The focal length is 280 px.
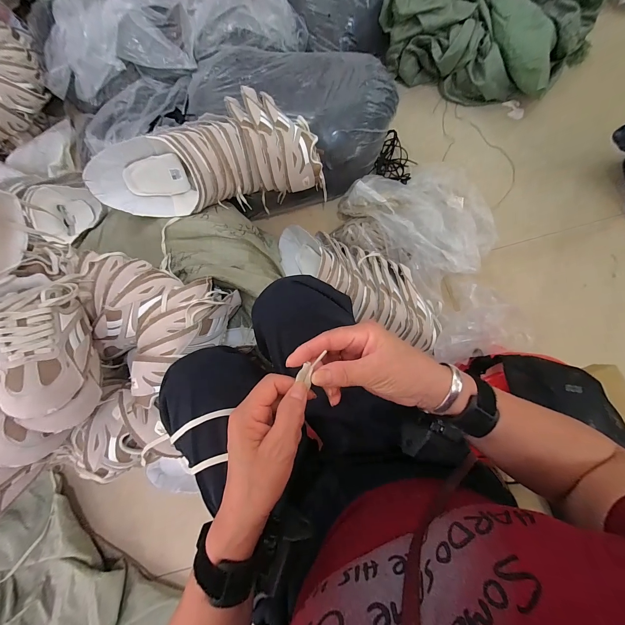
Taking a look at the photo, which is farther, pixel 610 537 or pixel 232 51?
pixel 232 51

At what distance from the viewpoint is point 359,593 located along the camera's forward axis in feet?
0.632

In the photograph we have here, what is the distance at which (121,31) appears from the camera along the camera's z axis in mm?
796

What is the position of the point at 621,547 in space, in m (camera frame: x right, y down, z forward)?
(0.166, 0.127, 0.153)

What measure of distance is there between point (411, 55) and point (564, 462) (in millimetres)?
1107

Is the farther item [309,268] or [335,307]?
[309,268]

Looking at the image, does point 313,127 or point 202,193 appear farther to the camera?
point 313,127

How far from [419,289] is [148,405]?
0.662m

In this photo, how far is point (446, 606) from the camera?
16.6 centimetres

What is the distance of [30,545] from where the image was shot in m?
0.685

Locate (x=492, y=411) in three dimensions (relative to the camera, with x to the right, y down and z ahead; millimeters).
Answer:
(167, 92, 263)

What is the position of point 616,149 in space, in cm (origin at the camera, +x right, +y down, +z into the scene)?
(86.5, -46.4, 80.8)

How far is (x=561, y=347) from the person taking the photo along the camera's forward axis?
81.9cm

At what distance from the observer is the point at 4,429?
0.403 meters

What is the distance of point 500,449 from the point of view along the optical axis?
0.283m

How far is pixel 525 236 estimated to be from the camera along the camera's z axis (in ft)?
2.700

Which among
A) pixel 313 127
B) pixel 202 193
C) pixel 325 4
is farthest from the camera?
pixel 325 4

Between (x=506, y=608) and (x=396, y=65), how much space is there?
1.183 meters

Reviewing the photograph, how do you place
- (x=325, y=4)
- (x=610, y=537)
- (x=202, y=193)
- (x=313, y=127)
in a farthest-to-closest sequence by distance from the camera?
1. (x=325, y=4)
2. (x=313, y=127)
3. (x=202, y=193)
4. (x=610, y=537)

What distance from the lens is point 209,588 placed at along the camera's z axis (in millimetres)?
219

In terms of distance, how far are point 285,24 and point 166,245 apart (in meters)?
0.744

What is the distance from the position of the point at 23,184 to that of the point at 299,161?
28.62 inches

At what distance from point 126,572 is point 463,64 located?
5.241 feet
